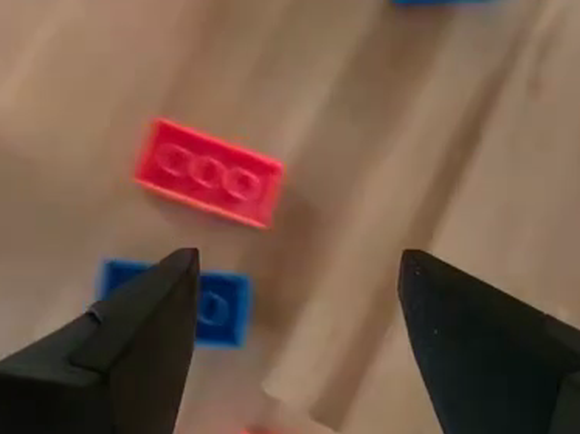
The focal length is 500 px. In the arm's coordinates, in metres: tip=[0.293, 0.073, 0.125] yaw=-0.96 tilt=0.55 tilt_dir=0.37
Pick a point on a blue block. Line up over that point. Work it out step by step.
Blue block: at (222, 310)
Going straight down, the gripper lands at: (247, 277)
Error right in the picture ≈ -0.012 m
Error up in the picture ≈ -0.015 m
Picture right, in the arm's axes = (cos(yaw), sin(yaw)) = (cos(-0.96), sin(-0.96)) = (0.574, -0.819)
Picture up, in the arm's axes = (-sin(yaw), cos(yaw)) = (0.819, 0.574)
Move = error right × picture right + error up × picture up = -0.012 × (0.574, -0.819) + (-0.015) × (0.819, 0.574) = (-0.019, 0.001) m
Goal = tip + move = (0.293, 0.073) + (-0.019, 0.001) = (0.274, 0.074) m
Length of the move = √((-0.019)² + 0.001²) = 0.019 m
Lined up already (within 0.02 m)? 0.019 < 0.02, so yes
